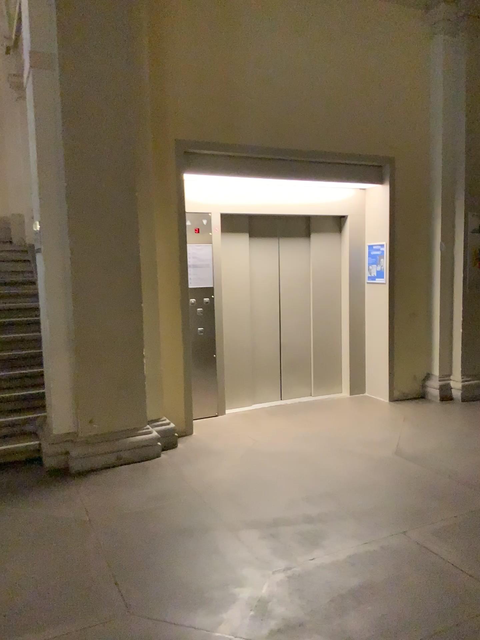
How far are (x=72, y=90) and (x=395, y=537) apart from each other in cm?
379

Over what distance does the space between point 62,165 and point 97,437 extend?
216cm

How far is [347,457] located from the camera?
425 centimetres

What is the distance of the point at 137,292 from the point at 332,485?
2.12 metres

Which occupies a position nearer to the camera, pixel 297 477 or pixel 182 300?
pixel 297 477

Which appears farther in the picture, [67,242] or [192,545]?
[67,242]

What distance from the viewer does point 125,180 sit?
425 cm

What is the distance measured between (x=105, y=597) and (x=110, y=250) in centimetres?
254

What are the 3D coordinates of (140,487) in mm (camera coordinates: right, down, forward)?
(-719, 1205, 3797)

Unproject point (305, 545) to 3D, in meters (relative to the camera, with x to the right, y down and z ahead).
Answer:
(0.35, 1.26, 2.95)

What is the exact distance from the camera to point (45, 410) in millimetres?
4297

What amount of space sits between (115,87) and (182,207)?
1.16 m

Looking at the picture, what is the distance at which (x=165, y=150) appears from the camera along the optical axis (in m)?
4.77

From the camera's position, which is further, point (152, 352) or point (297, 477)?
point (152, 352)

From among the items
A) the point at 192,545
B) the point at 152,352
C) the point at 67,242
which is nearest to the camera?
the point at 192,545

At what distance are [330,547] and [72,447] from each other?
7.25ft

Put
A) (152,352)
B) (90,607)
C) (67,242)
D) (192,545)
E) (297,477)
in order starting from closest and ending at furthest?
(90,607)
(192,545)
(297,477)
(67,242)
(152,352)

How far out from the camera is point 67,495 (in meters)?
3.71

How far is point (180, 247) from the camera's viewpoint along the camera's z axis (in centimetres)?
482

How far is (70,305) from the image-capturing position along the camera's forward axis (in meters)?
4.21

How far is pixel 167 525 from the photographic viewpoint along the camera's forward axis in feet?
10.6

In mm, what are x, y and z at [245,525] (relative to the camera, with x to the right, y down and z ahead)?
(24, 1238, 3193)

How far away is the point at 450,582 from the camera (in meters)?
2.58
